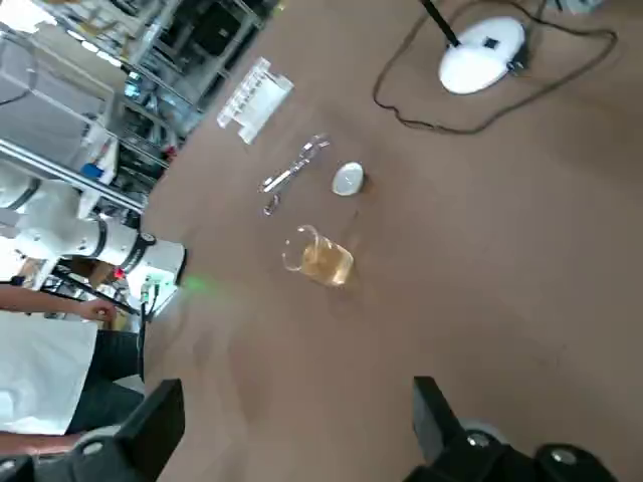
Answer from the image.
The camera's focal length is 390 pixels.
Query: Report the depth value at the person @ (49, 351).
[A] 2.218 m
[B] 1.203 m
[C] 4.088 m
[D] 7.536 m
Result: B
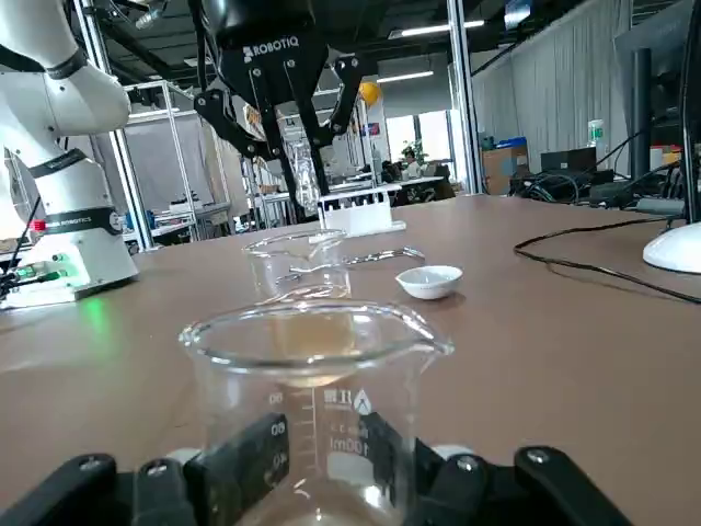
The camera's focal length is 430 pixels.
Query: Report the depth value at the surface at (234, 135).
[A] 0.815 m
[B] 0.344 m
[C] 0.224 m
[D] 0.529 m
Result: B
